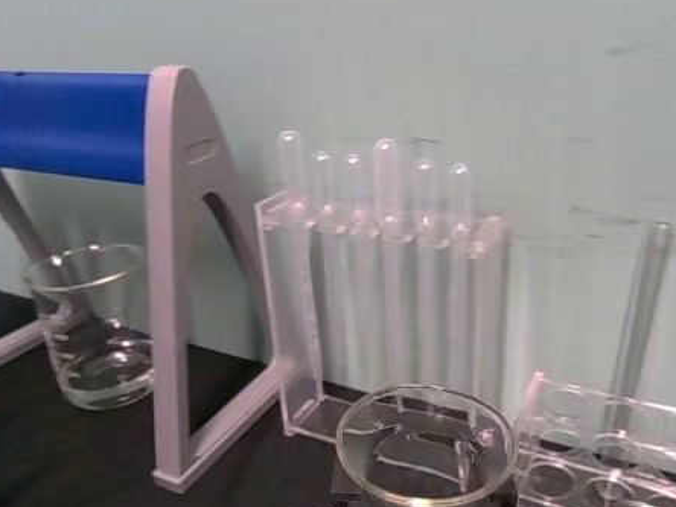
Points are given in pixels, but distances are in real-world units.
1. Can you measure the spot at column 600, row 338 to the spot at column 26, row 186? Answer in a sentence.
I'd say 57.1 cm.
2. What distance separates the spot at column 177, row 229 from the camera? Tell me briefly.
About 38.2 cm.
3. Find which of the spot at column 195, row 174 and the spot at column 26, row 186 lies farther from the camera. Tell me briefly.
The spot at column 26, row 186, by depth.
